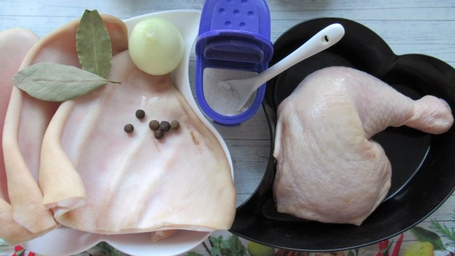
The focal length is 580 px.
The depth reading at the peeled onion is twenty-two inches.
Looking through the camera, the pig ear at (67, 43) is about twenty-three inches away.
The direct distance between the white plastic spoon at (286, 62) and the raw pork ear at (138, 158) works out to seven inches.
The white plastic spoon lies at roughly twenty-two inches from the camera.
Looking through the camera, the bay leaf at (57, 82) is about twenty-two inches away.
